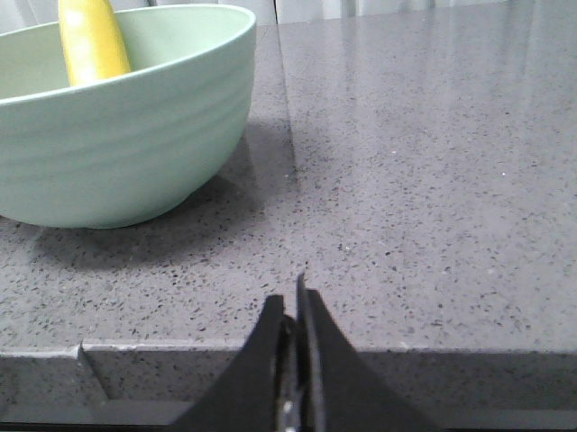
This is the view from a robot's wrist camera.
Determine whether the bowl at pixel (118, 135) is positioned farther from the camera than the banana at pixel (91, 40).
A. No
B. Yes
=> A
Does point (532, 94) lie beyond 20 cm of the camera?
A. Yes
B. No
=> A
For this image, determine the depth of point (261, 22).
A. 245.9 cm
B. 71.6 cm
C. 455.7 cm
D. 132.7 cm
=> B
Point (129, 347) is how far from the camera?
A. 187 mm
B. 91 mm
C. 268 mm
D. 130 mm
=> A
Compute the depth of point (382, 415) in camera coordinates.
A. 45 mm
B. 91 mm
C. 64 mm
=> C
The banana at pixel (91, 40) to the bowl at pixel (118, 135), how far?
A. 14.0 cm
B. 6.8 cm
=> A
